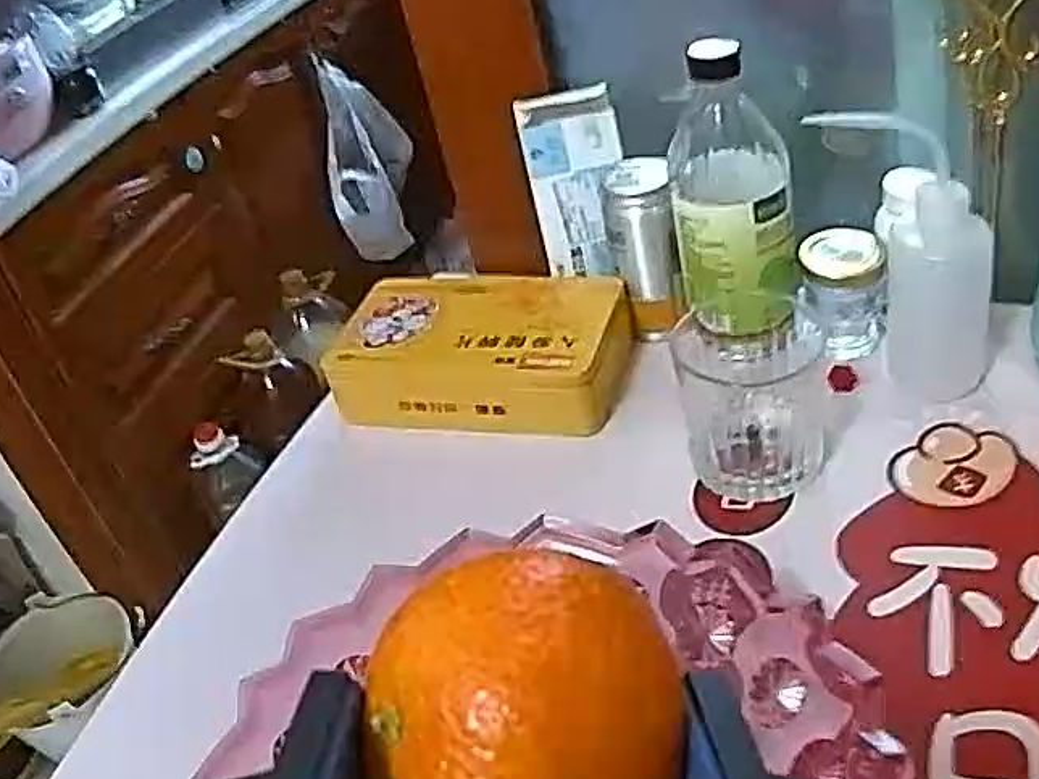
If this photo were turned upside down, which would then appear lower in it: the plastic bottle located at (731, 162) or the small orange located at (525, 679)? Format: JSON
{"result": "the plastic bottle"}
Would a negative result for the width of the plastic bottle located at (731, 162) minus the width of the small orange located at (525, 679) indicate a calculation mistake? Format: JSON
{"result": "yes"}
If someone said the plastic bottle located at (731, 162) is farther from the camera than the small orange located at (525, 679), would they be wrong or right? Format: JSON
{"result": "right"}
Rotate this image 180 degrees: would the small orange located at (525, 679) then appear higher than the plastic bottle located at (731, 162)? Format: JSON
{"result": "yes"}
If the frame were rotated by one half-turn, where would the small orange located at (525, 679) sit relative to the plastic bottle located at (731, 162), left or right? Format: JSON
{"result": "right"}
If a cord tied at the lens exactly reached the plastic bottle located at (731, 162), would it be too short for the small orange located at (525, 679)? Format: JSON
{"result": "no"}
